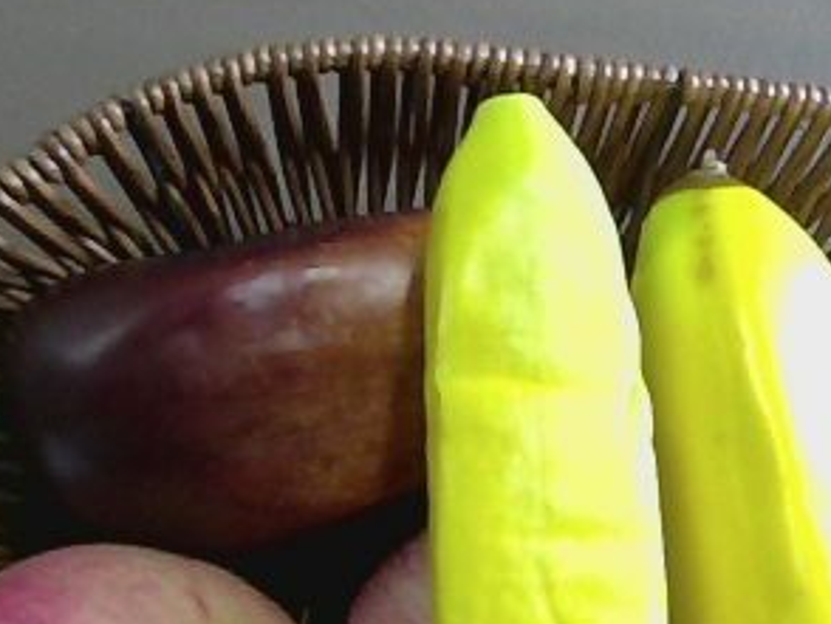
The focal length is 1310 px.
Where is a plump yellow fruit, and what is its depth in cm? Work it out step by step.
Location: (544, 509)
Edge pixels: (432, 508), (658, 500)
Size in the image = √((658 − 432)² + (508 − 500)²) = 226 px
Real size ≈ 3.3 cm
Depth = focal length × real size ÷ size in the image = 1310 × 3.3 ÷ 226 = 19.1 cm
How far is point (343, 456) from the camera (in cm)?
23.2
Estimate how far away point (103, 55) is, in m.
0.30
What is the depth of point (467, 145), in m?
0.22
